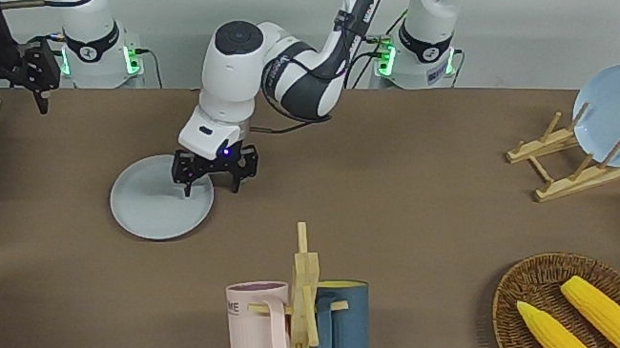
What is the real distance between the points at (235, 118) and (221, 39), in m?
0.127
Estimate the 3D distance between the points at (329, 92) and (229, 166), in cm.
23.9
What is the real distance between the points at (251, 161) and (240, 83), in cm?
21.9
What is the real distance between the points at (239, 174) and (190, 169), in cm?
9.0
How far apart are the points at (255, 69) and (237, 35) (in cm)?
5.3
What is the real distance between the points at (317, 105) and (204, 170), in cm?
24.7
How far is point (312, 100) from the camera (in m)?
0.861
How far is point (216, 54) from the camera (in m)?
0.822
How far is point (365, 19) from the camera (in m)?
0.856
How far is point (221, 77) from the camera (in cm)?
83.4
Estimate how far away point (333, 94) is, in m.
0.877
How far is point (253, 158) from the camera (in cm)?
102.6
